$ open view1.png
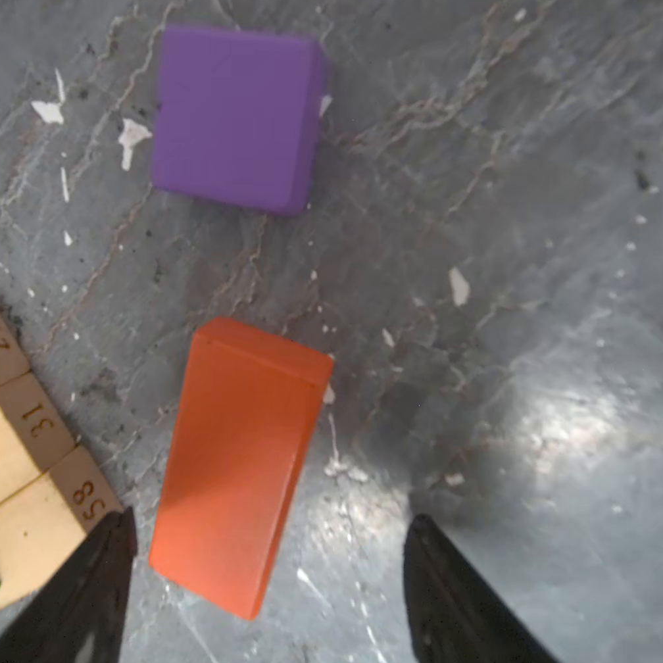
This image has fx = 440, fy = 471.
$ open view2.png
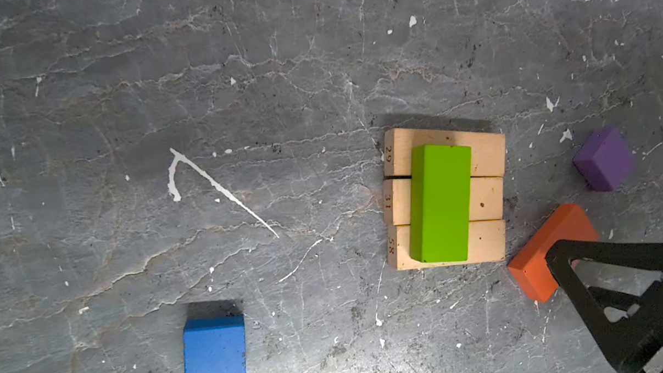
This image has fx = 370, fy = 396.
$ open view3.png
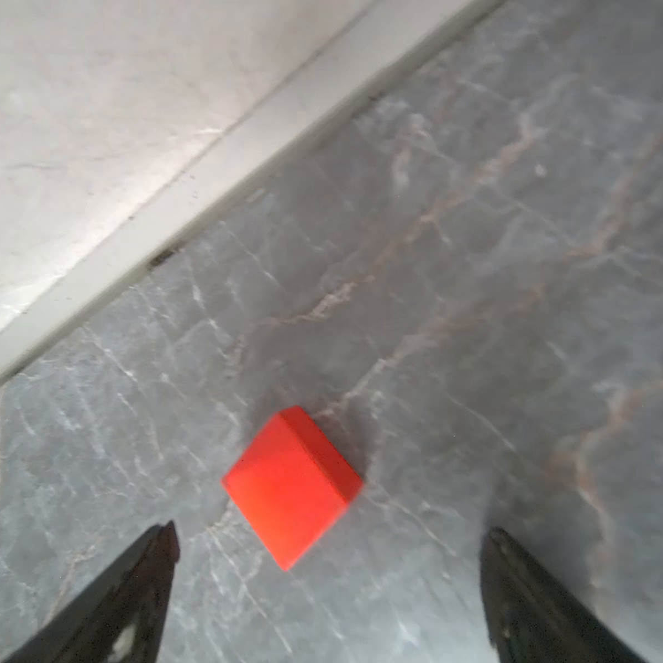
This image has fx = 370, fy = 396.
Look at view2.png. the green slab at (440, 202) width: 3.3 cm
